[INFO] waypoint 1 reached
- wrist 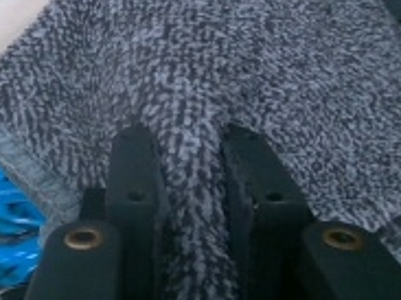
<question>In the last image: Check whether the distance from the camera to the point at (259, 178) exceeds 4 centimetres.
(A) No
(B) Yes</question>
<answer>(B)</answer>
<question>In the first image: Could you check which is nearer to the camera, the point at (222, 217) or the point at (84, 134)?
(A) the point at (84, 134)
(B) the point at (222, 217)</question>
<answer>(B)</answer>
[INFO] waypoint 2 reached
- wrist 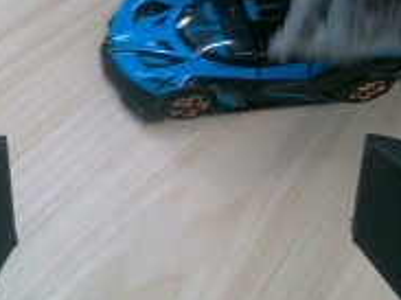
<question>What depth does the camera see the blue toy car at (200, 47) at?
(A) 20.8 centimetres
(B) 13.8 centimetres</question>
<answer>(A)</answer>
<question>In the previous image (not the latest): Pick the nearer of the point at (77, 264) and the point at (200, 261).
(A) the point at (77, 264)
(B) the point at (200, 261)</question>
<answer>(A)</answer>
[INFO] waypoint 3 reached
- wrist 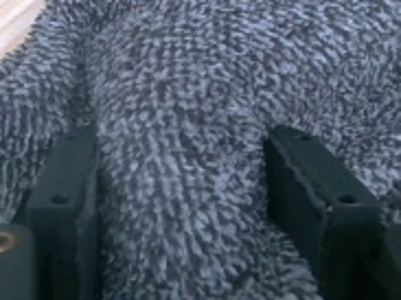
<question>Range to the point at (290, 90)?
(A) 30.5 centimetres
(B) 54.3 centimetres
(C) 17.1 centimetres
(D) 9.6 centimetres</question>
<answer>(D)</answer>
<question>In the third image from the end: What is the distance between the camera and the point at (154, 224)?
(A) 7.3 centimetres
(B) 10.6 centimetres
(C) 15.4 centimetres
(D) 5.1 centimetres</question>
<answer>(A)</answer>
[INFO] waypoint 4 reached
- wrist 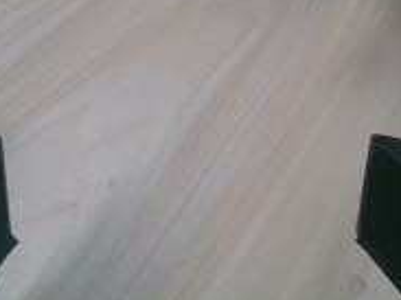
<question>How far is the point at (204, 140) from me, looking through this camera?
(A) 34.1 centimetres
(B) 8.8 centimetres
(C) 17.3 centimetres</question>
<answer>(C)</answer>
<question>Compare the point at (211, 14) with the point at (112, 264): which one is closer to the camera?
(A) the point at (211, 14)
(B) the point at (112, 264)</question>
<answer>(B)</answer>
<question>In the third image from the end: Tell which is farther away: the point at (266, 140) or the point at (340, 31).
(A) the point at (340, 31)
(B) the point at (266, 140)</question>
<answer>(B)</answer>
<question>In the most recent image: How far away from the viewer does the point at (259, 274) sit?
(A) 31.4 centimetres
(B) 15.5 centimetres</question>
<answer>(B)</answer>
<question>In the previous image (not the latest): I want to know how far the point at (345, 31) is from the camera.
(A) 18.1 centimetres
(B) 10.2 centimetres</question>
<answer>(B)</answer>
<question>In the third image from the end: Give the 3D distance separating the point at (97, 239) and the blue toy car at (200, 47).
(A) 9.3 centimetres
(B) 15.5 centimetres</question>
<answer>(A)</answer>
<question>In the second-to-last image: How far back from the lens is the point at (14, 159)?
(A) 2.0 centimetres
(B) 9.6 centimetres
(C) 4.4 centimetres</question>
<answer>(B)</answer>
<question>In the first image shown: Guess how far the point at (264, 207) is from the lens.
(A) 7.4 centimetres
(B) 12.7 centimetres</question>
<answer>(A)</answer>
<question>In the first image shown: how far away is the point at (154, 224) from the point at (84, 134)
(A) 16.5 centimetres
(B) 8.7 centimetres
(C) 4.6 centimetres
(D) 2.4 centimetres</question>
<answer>(C)</answer>
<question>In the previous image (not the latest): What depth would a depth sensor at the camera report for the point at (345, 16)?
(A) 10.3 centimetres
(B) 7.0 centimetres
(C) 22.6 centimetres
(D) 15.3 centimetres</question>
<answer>(A)</answer>
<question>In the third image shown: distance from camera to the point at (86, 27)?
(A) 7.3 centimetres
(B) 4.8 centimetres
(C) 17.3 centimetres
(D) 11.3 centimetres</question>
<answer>(D)</answer>
